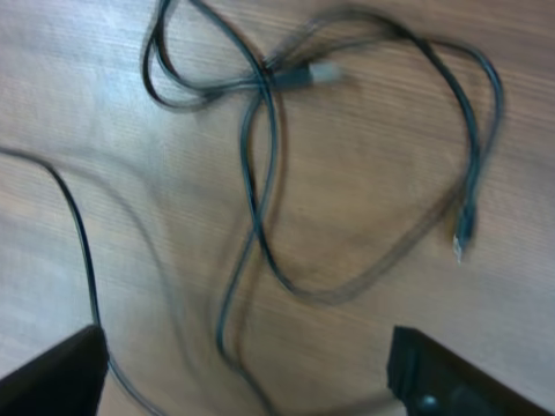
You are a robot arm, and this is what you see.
Does the ray from the fingers go within 1.7 inches of the small black plug near (467, 214)?
=> no
I want to know how far the small black plug near (467, 214) is from the camera. Use a full sentence.
=> In camera coordinates, the small black plug near (467, 214) has a depth of 7.2 inches.
